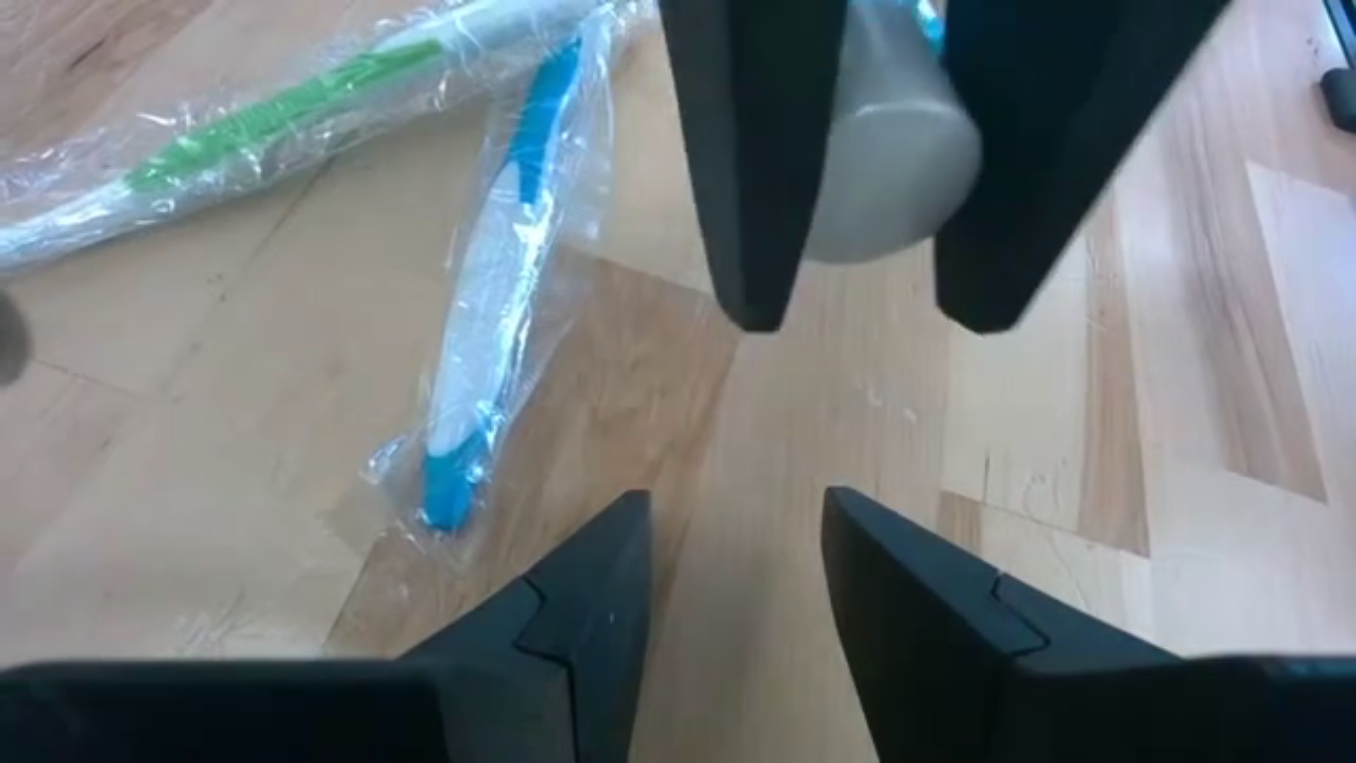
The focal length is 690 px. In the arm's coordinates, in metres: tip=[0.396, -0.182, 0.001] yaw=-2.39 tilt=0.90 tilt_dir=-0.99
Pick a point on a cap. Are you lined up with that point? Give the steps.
Cap: pixel (893, 147)
Spot straight below the gripper: (732, 525)
Gap right in the picture ≈ -0.003 m
Gap up in the picture ≈ 0.012 m
Picture right, in the arm's axes = (cos(yaw), sin(yaw)) = (cos(-2.39), sin(-2.39)) = (-0.731, -0.683)
Picture up, in the arm's axes = (-sin(yaw), cos(yaw)) = (0.683, -0.731)
Move = gap right × picture right + gap up × picture up = -0.003 × (-0.731, -0.683) + 0.012 × (0.683, -0.731) = (0.010, -0.007) m
Target = tip + move = (0.396, -0.182) + (0.010, -0.007) = (0.406, -0.189) m
Distance to move = √(0.010² + (-0.007)²) = 0.012 m
Lined up (within 0.02 m)? 0.012 < 0.02, so yes
